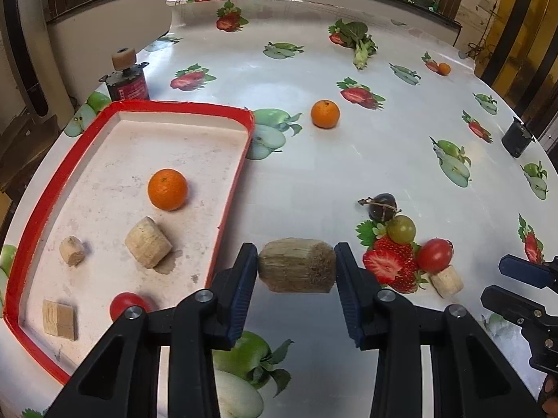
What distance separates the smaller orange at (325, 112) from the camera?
27.5 cm
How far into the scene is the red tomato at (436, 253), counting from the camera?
18.1 cm
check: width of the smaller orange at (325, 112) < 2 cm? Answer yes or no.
No
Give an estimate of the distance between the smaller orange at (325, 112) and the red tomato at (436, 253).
19.3 cm
